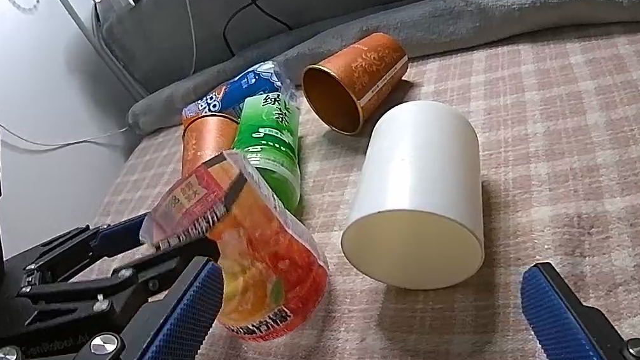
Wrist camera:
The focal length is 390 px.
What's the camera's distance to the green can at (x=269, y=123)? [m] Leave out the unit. 0.328
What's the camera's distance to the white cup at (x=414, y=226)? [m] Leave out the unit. 0.179
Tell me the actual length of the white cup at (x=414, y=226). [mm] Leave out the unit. 111
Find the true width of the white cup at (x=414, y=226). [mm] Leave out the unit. 64
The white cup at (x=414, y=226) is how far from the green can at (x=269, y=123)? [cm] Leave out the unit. 19.3
